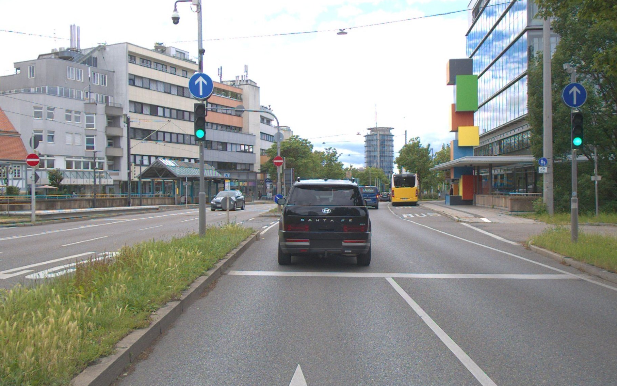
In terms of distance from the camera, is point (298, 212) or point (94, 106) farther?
point (94, 106)

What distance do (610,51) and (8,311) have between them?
35.1 ft

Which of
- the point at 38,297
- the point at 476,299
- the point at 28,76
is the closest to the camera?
the point at 38,297

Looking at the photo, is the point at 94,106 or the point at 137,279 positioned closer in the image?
the point at 137,279

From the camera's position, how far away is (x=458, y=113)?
47649mm

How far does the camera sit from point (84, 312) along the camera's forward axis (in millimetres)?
4986

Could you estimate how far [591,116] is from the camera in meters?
27.3

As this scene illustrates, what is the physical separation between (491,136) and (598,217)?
34.1 meters

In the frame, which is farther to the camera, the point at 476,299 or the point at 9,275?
the point at 9,275

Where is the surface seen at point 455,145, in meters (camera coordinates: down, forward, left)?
(-3.93, 47.78, -12.86)

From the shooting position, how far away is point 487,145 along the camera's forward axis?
60.8 meters

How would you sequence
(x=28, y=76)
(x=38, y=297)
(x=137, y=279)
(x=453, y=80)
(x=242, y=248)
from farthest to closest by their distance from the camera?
(x=28, y=76) > (x=453, y=80) > (x=242, y=248) > (x=137, y=279) > (x=38, y=297)

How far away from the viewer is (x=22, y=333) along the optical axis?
3.71 metres

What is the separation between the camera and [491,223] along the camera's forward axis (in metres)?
25.3

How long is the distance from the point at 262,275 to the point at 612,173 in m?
24.8

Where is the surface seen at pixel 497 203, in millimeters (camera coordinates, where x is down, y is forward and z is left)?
(713, 38565, -13320)

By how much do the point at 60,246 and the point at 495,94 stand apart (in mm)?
46308

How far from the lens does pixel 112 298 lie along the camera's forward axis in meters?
6.34

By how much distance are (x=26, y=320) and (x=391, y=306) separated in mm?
4390

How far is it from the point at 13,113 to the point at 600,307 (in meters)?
76.9

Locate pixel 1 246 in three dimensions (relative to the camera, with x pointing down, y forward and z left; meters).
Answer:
(1.41, 15.36, 8.47)

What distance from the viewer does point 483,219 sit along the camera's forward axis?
2707 centimetres

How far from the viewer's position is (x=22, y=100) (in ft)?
231
